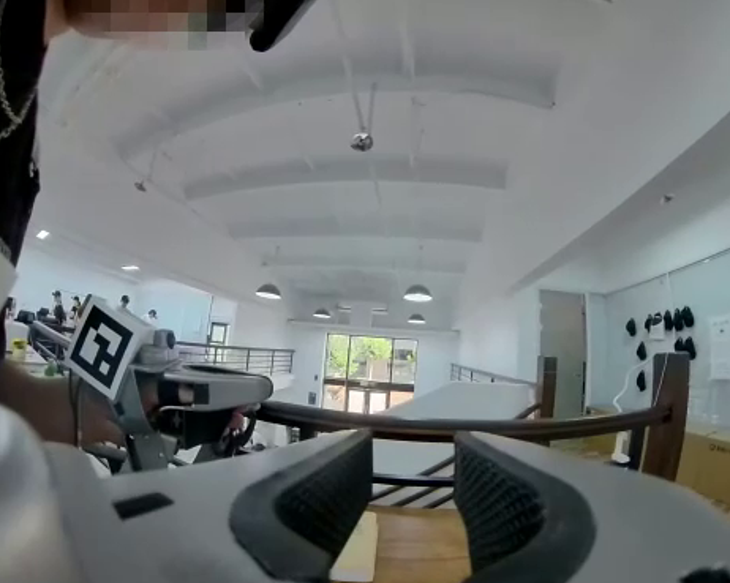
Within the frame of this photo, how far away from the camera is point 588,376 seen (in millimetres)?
2333

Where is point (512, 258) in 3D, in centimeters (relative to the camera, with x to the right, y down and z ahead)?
(173.6, -42.9, 248.7)

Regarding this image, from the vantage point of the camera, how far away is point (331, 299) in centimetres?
636.8

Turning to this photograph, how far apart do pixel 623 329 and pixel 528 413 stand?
7.177ft

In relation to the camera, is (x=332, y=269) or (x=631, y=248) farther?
(x=332, y=269)

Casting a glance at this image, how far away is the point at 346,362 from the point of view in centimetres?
591.9

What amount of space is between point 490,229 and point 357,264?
281.0 centimetres

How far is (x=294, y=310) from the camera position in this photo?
6839 mm

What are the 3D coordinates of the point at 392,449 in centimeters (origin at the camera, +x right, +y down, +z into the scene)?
(20.6, 145.9, 193.5)

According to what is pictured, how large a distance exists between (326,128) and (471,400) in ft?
10.914

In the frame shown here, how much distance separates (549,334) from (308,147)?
4149 mm

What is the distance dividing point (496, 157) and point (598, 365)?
3.287 meters

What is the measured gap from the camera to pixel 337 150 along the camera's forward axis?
292.3cm

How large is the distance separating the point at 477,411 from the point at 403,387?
12.375 ft

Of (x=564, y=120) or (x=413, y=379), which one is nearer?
(x=564, y=120)

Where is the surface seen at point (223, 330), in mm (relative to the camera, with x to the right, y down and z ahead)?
(-3651, 942, 5865)

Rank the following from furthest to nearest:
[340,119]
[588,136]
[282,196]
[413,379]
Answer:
1. [413,379]
2. [282,196]
3. [340,119]
4. [588,136]

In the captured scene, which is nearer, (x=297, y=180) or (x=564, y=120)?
(x=564, y=120)

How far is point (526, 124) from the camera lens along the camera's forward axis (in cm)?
189.0

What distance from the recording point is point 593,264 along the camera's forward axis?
270.5 cm

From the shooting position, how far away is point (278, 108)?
221.3 centimetres

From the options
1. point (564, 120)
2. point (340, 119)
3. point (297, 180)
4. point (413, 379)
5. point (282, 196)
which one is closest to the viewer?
point (564, 120)

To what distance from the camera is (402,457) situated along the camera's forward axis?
1894mm
